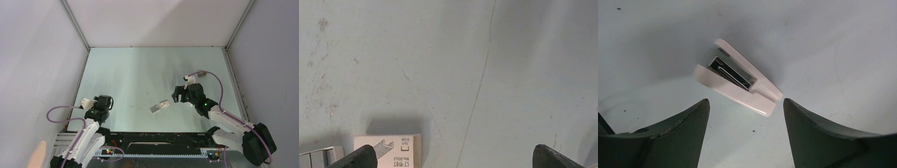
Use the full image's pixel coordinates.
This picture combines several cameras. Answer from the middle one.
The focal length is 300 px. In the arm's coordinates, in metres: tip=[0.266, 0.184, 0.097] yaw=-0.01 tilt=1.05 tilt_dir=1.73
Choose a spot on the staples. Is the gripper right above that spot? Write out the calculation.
Staples: at (311, 163)
Spot straight below the gripper: (486, 154)
Offset right in the picture ~ -0.153 m
Offset up in the picture ~ -0.007 m
Picture right, in the arm's axes = (cos(yaw), sin(yaw)) = (cos(-0.01), sin(-0.01)) = (1.000, -0.010)
Picture up, in the arm's axes = (-sin(yaw), cos(yaw)) = (0.010, 1.000)
Move = offset right * picture right + offset up * picture up = -0.153 * (1.000, -0.010) + (-0.007) * (0.010, 1.000) = (-0.153, -0.005) m
Goal = tip + move = (0.266, 0.184) + (-0.153, -0.005) = (0.113, 0.179) m
Distance to move = sqrt((-0.153)**2 + (-0.005)**2) = 0.153 m
Lined up (within 0.02 m)? 0.153 >= 0.02, so no
